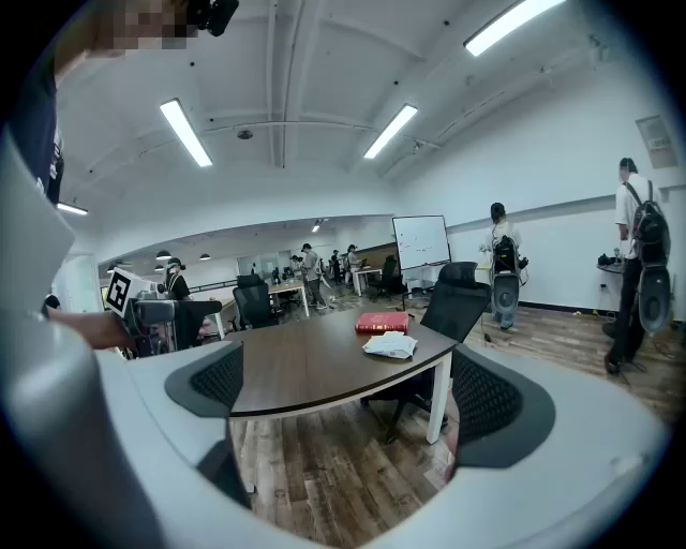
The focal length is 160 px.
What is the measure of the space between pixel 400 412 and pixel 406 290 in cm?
336.4

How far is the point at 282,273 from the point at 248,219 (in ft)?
6.694

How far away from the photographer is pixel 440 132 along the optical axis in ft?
6.952

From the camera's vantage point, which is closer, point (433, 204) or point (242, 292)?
point (242, 292)

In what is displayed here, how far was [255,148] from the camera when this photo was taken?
263.4 centimetres

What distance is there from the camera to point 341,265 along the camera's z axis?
5430 mm

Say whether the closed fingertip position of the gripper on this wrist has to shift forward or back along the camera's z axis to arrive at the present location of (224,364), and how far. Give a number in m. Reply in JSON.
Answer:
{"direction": "back", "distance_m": 0.027}

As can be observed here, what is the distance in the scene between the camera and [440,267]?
116.83 inches

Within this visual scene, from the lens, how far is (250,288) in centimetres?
222.2

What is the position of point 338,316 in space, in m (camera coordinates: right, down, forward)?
(-0.035, 0.359, 1.172)

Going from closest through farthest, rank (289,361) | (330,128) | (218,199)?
(289,361) < (330,128) < (218,199)

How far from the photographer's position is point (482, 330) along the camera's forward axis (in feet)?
5.560

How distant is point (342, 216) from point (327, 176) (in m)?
1.053

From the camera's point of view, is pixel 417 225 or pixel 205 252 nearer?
pixel 417 225

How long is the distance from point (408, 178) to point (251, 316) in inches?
174.98

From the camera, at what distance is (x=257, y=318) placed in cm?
214.8

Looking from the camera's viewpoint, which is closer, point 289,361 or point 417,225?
point 289,361

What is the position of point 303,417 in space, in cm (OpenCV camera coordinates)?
(-33.4, 127.8, 107.5)

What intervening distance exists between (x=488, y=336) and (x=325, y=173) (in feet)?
14.284

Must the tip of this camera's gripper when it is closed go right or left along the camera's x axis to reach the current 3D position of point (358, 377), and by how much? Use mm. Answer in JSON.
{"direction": "right", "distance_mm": 62}

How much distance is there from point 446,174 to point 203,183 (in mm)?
5103

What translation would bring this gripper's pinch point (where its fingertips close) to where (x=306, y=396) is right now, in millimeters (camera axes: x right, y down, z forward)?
(-114, 365, 335)

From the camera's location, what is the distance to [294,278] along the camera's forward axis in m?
4.489

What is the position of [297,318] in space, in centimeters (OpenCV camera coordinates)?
(-105.3, 117.0, 358.3)

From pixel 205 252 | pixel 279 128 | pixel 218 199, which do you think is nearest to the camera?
pixel 279 128

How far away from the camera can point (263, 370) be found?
0.595 metres

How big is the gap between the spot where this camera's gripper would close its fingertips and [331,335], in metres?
0.846
